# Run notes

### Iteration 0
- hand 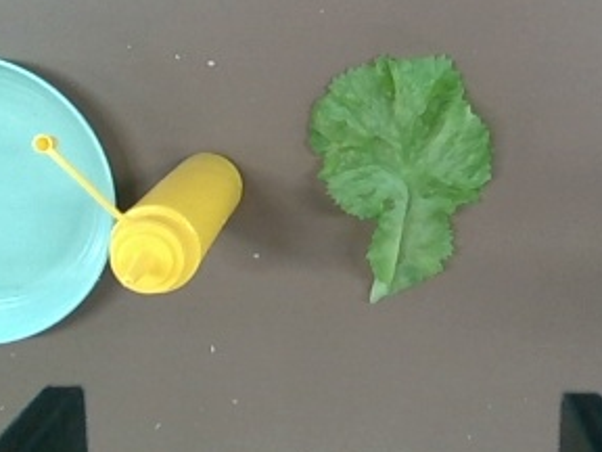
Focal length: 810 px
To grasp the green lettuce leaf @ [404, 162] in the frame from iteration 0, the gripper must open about 0.111 m.

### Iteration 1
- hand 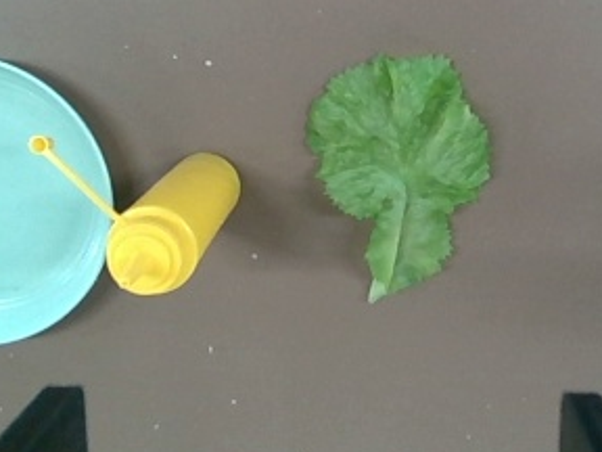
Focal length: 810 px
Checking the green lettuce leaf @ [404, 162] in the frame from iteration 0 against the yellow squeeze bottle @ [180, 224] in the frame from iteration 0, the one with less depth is the yellow squeeze bottle.

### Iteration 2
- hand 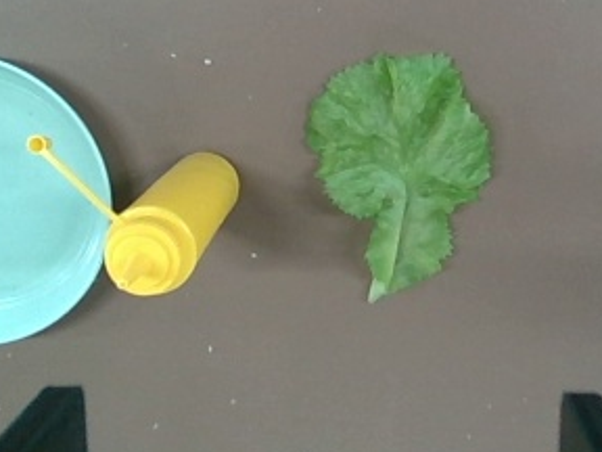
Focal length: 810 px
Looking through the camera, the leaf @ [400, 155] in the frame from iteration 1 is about 0.538 m away.
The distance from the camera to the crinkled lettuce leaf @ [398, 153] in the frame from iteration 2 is 0.536 m.
